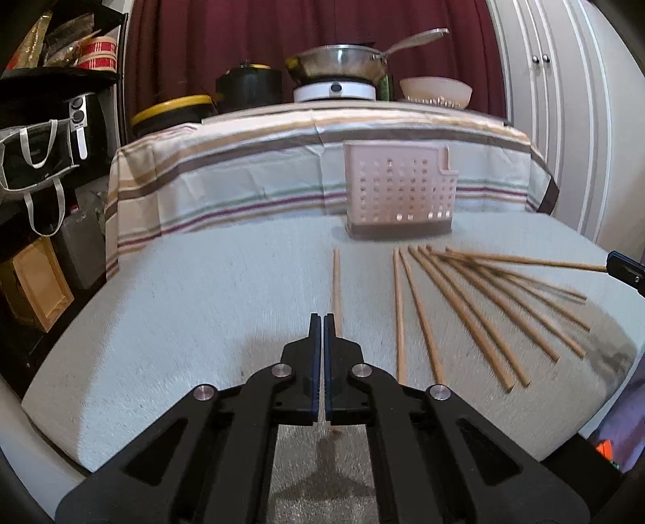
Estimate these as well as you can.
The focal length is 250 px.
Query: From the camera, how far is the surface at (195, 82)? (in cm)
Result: 77.5 cm
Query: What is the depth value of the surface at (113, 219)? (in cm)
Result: 51.2 cm
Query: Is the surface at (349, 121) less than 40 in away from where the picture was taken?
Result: yes
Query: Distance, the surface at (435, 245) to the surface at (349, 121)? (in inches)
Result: 13.1 in
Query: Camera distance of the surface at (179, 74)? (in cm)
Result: 73.3 cm
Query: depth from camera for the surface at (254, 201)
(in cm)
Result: 55.3 cm
